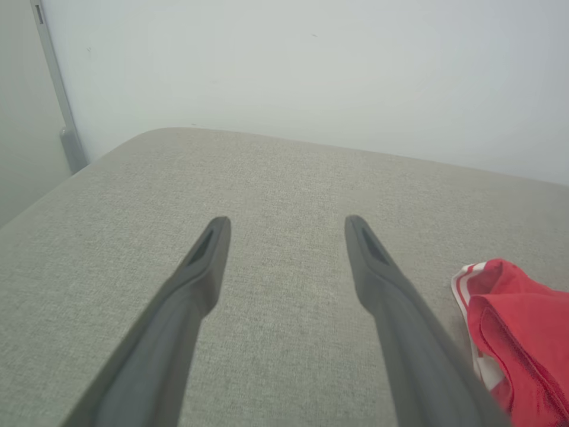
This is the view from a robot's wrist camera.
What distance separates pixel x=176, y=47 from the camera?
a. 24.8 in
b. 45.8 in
a

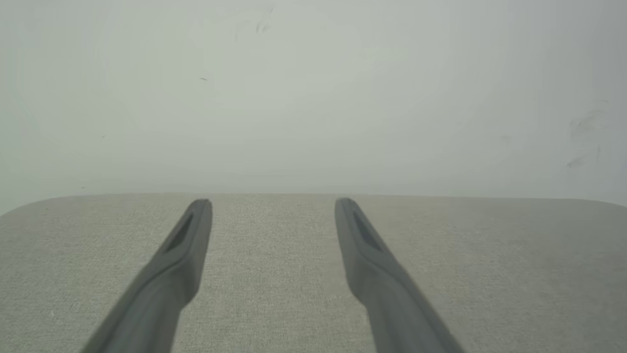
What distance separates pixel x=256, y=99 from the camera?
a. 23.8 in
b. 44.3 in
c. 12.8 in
a

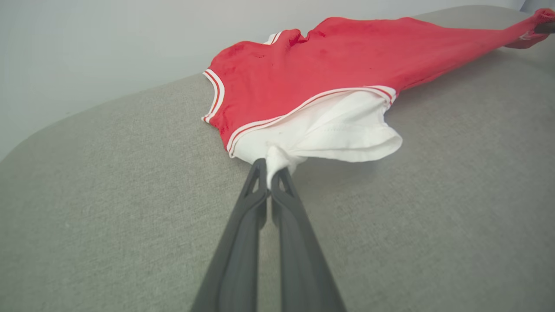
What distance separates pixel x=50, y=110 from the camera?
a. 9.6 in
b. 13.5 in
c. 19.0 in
c

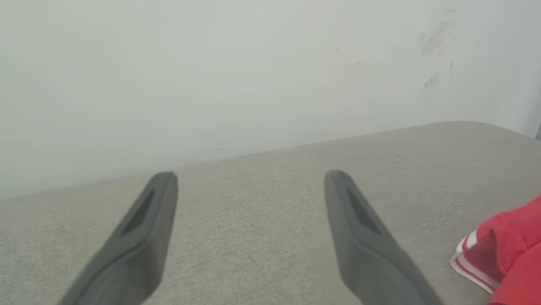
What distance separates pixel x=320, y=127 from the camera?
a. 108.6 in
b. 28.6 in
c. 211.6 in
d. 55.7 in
b

